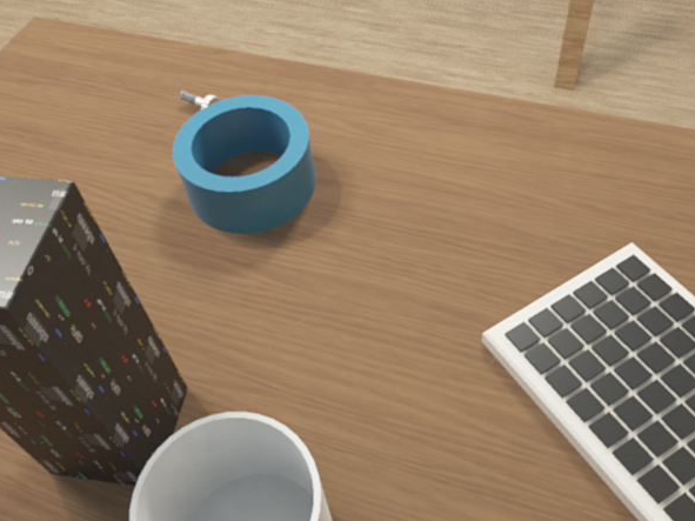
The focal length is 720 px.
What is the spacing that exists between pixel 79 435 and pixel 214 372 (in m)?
0.115

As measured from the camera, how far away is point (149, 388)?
41.3 cm

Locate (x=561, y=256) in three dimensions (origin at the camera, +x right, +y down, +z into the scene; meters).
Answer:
(0.153, -0.003, 0.514)

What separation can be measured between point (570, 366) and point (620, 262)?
0.089 meters

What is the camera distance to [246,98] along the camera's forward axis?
1.881 feet

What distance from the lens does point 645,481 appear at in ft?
1.305

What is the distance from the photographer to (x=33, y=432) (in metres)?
0.386

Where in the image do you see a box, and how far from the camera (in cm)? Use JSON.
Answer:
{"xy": [29, 321], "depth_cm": 29.2}

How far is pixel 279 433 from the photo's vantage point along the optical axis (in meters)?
0.367

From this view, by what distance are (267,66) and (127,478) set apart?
15.81 inches

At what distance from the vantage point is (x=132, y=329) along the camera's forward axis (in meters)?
0.385

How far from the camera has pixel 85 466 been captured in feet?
1.377

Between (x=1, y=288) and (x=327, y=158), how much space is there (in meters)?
0.347

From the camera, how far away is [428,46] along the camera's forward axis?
2108 millimetres

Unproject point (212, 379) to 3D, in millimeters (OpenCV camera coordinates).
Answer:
(-90, 79, 477)
